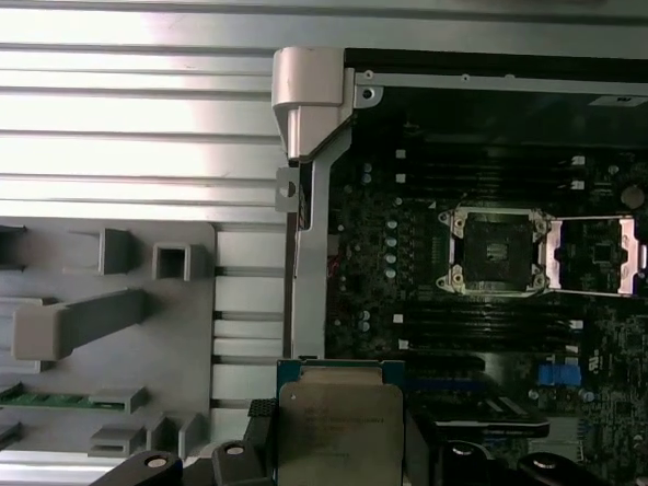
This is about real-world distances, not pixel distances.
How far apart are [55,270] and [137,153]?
128 millimetres

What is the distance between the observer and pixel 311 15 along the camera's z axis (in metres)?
0.396

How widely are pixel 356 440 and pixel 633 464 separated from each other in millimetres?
365

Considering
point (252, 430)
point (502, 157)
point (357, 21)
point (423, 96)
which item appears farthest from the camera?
point (357, 21)

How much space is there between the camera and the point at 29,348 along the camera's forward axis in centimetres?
23.9

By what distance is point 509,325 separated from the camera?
0.372m

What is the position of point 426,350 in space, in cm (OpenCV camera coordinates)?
(8.7, 9.1, 37.0)

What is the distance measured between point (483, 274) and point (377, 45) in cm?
22.6

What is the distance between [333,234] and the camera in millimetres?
349

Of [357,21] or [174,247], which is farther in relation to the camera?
[357,21]

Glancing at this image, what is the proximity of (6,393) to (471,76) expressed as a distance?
0.428 metres

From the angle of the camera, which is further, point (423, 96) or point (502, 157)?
point (502, 157)

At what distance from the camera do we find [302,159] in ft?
0.762

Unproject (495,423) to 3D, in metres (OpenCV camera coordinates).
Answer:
(0.119, 0.125, 0.302)

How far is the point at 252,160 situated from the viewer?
0.392 m

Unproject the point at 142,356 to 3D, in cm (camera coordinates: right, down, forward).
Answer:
(-16.0, 10.0, 37.9)

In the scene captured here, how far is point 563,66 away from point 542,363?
252 mm

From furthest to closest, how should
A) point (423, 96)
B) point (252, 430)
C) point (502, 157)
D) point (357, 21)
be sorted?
point (357, 21) > point (502, 157) > point (423, 96) > point (252, 430)

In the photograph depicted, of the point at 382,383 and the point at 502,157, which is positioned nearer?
the point at 382,383

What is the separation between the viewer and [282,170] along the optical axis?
0.237 meters

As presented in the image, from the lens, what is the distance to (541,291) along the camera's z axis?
1.218 feet

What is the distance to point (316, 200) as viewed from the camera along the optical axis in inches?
9.30

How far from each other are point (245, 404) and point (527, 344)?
0.251m
